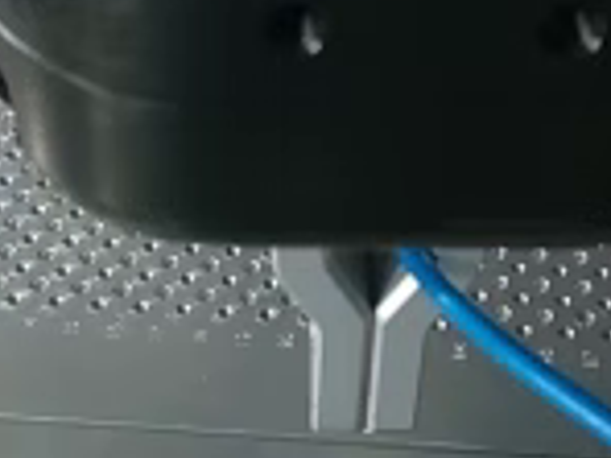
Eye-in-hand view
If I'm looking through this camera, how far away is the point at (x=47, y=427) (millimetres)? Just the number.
534

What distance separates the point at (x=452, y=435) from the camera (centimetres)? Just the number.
54.0

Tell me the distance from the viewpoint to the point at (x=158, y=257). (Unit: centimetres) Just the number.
60.9

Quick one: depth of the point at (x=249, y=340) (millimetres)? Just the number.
573

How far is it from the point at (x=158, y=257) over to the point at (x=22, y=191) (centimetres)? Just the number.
8.5

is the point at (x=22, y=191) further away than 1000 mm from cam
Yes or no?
No

